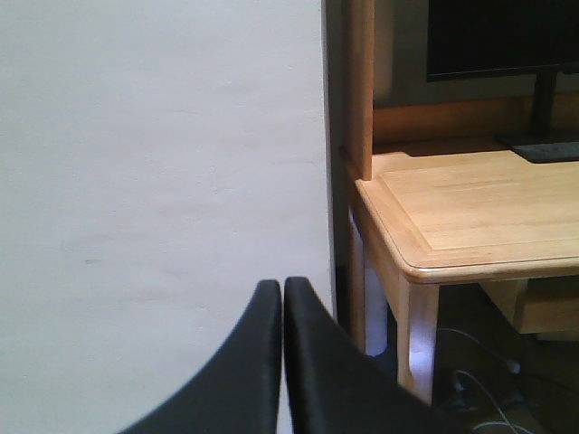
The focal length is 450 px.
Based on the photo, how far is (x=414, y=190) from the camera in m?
0.738

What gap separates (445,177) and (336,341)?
2.457ft

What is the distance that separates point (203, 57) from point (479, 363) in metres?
1.188

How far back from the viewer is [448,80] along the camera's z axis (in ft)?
2.635

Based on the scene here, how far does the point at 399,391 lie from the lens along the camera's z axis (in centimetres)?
6.9

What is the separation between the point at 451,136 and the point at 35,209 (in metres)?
0.845

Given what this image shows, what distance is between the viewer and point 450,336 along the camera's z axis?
1451 millimetres

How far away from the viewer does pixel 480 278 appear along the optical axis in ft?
1.717

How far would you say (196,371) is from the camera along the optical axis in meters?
0.953

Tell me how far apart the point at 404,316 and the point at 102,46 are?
23.41 inches

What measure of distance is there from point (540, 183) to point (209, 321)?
25.37 inches

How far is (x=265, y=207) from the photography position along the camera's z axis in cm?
80.8

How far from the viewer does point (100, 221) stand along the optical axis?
812mm

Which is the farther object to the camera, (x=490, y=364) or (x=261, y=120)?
(x=490, y=364)

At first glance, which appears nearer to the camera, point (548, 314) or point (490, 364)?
point (548, 314)

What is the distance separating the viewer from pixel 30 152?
29.95 inches

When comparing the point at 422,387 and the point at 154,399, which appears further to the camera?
the point at 154,399

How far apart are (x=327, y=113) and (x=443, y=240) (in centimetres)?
29.1

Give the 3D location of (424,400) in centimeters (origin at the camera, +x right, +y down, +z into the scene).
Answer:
(19.7, 27.9, 62.3)

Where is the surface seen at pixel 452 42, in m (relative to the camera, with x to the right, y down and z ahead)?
(0.297, -0.267, 0.785)

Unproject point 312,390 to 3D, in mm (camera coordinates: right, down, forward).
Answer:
(5, 30, 70)

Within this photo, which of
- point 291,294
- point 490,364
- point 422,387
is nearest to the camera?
point 291,294

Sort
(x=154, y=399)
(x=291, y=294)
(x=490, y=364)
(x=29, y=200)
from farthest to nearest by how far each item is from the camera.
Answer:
(x=490, y=364), (x=154, y=399), (x=29, y=200), (x=291, y=294)
